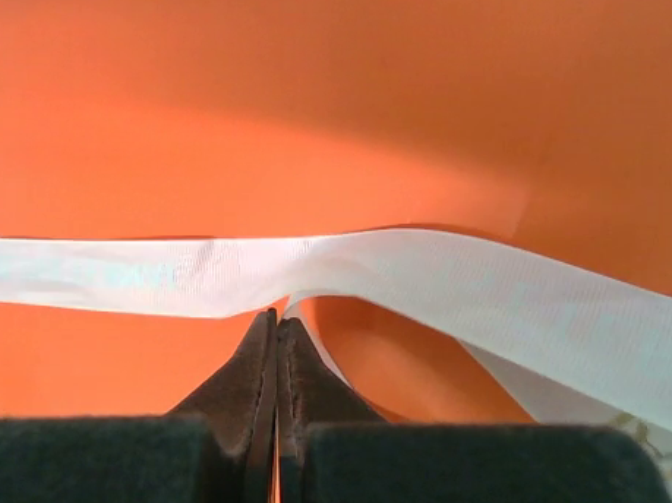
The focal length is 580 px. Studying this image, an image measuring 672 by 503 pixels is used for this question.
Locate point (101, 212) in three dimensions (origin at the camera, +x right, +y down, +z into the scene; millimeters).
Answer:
(-79, -13, 189)

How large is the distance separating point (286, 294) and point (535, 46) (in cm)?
8.7

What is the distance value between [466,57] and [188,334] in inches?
4.34

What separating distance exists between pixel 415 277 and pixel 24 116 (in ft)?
0.498

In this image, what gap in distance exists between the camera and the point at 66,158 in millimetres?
193

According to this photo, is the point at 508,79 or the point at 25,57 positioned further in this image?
the point at 25,57

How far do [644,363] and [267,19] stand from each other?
0.133 metres

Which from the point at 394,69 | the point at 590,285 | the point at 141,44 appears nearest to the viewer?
the point at 590,285

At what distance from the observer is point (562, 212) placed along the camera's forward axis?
0.446ft

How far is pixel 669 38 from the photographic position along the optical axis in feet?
0.405

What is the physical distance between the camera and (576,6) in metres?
0.131

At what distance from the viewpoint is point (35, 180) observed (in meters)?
0.196

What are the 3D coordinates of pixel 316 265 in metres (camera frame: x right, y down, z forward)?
(-0.006, 0.004, 0.158)

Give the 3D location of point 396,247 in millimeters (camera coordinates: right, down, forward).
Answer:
(15, -1, 149)

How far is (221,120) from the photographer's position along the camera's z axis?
6.93 inches

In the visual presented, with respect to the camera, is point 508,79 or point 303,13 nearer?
point 508,79

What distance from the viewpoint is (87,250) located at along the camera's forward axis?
0.190 m

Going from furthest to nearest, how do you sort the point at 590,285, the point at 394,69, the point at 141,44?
the point at 141,44 → the point at 394,69 → the point at 590,285

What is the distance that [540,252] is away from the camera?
13.9 cm

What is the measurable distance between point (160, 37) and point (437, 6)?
0.089 m

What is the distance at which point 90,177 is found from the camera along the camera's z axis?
19.0 cm

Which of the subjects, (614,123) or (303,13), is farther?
(303,13)

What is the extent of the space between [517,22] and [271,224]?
0.273ft
